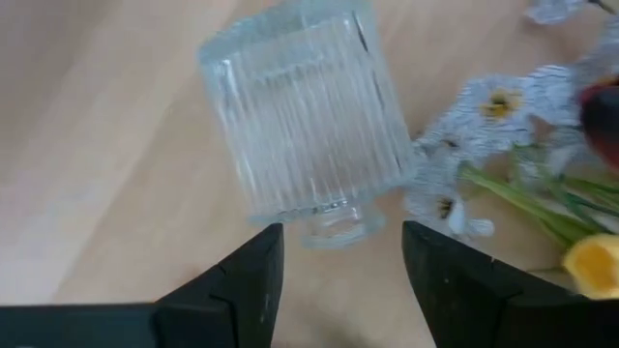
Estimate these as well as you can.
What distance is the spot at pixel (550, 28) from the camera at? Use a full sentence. From the lens, the spot at pixel (550, 28) is about 5 in away.
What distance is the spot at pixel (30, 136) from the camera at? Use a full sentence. From the lens, the spot at pixel (30, 136) is about 6 in away.
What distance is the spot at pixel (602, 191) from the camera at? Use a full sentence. From the lens, the spot at pixel (602, 191) is about 5 in away.
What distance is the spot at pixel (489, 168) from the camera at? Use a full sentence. From the lens, the spot at pixel (489, 168) is about 5 in away.
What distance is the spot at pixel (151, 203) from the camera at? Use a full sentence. From the lens, the spot at pixel (151, 203) is about 6 in away.
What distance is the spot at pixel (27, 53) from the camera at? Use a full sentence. From the lens, the spot at pixel (27, 53) is about 5 in away.
